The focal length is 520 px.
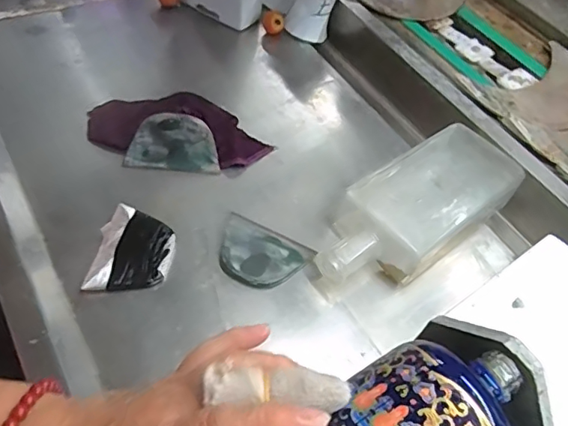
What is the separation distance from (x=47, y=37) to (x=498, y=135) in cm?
52.9

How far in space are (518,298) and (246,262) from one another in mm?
220

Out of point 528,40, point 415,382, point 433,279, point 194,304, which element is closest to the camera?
point 415,382

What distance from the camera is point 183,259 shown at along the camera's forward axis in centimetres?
44.6

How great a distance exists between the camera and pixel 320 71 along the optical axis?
2.126ft

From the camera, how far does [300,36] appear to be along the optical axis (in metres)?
0.671

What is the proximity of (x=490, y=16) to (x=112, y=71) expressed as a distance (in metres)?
0.506

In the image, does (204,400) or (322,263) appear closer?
(204,400)

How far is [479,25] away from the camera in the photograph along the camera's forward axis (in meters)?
0.708

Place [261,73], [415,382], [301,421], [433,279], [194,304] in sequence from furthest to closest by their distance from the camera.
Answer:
1. [261,73]
2. [433,279]
3. [194,304]
4. [415,382]
5. [301,421]

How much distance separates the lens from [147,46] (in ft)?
2.085

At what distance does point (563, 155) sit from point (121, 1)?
1.855 feet

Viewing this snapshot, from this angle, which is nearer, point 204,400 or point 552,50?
point 204,400

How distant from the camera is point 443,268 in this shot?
0.481m

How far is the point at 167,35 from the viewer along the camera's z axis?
0.653 meters

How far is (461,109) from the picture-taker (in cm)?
55.8

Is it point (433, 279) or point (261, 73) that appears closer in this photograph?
point (433, 279)

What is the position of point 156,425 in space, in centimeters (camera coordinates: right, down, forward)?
(-5.8, 9.7, 23.8)

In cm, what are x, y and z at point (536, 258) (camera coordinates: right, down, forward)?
(21.1, 3.8, 43.6)

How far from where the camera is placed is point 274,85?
0.614 meters

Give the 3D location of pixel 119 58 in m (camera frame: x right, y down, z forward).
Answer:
(-0.196, -0.184, 0.624)

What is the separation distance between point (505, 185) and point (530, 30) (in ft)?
1.041

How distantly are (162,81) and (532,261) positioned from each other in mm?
436
